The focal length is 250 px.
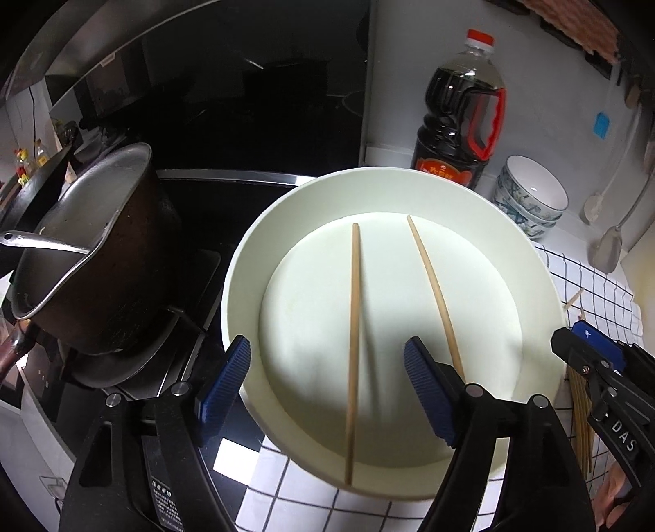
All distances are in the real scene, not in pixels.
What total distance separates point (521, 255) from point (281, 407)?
268mm

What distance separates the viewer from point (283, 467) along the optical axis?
149 millimetres

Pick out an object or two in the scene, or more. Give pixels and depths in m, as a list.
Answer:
- big white plate (532, 262): 0.192 m
- stove (197, 262): 0.270 m

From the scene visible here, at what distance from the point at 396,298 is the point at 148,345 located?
0.745 ft

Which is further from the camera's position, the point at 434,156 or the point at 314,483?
the point at 434,156

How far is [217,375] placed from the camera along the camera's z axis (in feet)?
0.255

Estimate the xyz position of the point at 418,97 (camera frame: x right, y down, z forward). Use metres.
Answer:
(0.131, -0.255, 0.281)

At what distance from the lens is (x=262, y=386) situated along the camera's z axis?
16.3 centimetres

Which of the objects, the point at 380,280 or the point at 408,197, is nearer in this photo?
the point at 380,280

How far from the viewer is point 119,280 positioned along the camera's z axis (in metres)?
0.123

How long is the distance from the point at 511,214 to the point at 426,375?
311 mm

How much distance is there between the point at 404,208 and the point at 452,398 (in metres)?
0.245

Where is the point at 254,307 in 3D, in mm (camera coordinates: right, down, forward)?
(-61, 28, 205)

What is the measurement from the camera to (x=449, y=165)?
0.823ft

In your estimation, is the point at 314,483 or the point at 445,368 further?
the point at 314,483

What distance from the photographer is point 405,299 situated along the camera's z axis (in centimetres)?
22.5

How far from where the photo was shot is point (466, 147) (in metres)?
0.235

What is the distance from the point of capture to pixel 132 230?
12.6 cm
